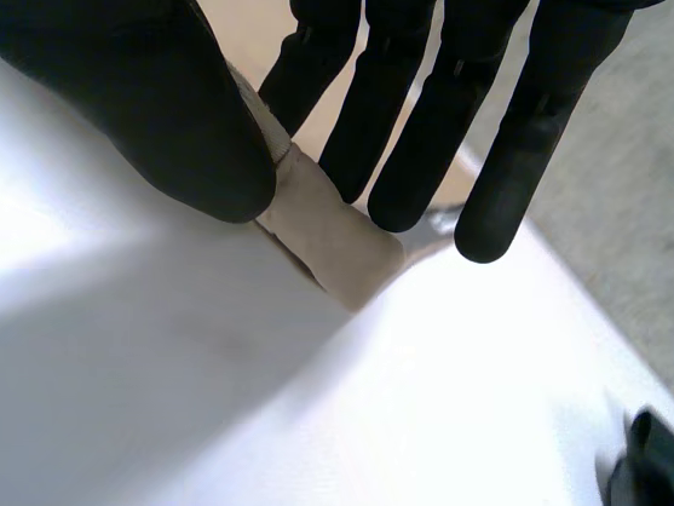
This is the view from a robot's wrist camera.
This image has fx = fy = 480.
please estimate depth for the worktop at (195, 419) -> 17.1 cm
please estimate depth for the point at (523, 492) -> 26.5 cm
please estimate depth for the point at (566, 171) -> 57.5 cm
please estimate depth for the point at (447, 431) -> 25.2 cm
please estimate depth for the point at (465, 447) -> 25.5 cm
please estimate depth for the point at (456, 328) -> 31.8 cm
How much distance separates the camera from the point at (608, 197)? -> 56.0 cm
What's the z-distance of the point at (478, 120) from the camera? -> 60.6 cm
